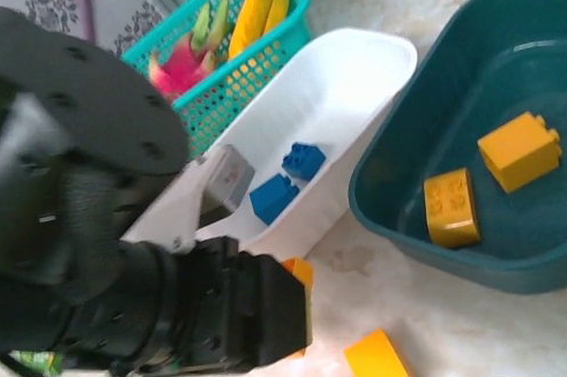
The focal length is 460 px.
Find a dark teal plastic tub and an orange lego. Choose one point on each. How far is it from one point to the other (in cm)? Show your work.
Dark teal plastic tub: at (546, 44), depth ≈ 37.4 cm
Orange lego: at (521, 151), depth ≈ 30.6 cm
Difference across the image ≈ 11.8 cm
Depth difference = 37.4 − 30.6 = 6.8 cm
Distance = √(difference across the image² + depth difference²) = √(11.8² + 6.8²) = 13.6 cm
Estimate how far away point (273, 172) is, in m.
0.501
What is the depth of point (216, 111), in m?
0.520
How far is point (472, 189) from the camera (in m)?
0.350
